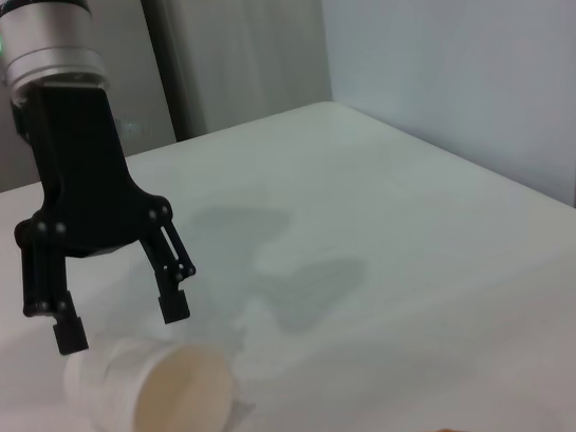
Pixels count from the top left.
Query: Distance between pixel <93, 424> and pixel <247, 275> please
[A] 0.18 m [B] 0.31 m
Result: A
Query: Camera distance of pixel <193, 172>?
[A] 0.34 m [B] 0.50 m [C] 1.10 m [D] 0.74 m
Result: D
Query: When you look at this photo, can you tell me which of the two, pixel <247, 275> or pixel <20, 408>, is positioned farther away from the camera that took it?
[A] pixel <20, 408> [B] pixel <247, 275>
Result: B
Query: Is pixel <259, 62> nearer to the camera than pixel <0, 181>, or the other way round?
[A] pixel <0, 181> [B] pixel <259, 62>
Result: B
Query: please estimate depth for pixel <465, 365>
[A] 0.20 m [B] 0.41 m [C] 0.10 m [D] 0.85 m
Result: B
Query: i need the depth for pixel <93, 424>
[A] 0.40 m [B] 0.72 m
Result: A
